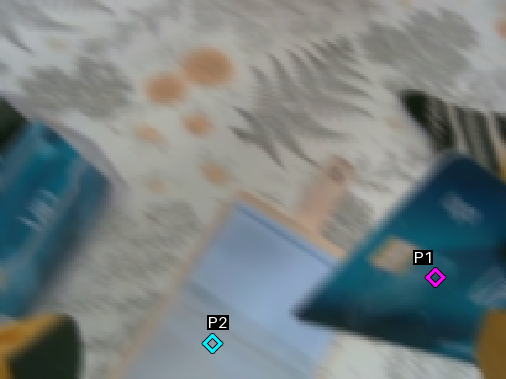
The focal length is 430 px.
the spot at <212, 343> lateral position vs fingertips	Left 3.5 cm
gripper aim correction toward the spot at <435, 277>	Right 4.0 cm, then up 0.2 cm
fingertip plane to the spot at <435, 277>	1.6 cm
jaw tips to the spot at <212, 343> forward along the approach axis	11.2 cm
